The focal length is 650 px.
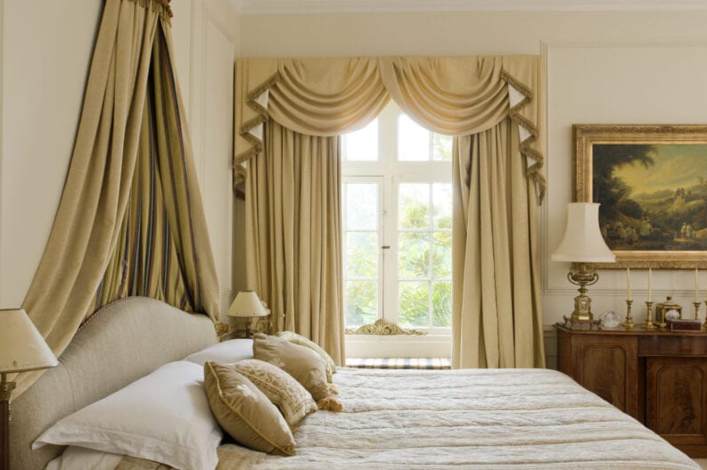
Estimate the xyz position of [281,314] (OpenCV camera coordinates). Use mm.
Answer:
(-486, 537, 4445)

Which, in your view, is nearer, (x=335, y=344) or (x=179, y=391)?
(x=179, y=391)

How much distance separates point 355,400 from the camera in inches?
116

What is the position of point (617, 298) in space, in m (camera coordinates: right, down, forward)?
(1.82, 0.44, 4.42)

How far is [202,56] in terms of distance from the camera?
3893 millimetres

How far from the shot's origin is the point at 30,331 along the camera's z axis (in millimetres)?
1732

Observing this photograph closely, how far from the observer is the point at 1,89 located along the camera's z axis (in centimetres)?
213

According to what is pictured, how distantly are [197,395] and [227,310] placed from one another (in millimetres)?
1773

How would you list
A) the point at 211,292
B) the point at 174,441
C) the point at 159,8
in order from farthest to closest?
the point at 211,292 → the point at 159,8 → the point at 174,441

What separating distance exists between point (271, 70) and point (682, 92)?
9.25 ft

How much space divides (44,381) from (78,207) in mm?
644

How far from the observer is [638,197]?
4.38m

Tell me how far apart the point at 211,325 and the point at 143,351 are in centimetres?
79

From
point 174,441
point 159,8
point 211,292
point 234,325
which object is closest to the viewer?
point 174,441

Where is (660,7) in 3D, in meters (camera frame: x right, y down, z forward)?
(2.10, -1.56, 4.41)

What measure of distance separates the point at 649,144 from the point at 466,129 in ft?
4.15

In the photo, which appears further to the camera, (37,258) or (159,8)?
(159,8)

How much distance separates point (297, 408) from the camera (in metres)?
2.59

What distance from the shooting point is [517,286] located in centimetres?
433

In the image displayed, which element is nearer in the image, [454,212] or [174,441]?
[174,441]

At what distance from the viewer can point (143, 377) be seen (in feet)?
8.59

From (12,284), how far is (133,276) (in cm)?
75

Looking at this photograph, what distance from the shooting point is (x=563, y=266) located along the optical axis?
4453 millimetres
